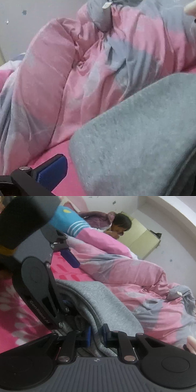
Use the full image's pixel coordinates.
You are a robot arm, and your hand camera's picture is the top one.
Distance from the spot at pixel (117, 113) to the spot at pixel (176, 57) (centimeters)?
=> 38.4cm
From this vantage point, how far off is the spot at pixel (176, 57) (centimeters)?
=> 55.4cm
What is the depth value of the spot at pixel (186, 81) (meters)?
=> 0.279m
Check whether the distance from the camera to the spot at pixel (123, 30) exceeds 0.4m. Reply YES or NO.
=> YES
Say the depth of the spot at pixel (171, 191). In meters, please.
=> 0.096m
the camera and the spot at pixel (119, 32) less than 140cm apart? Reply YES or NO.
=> YES
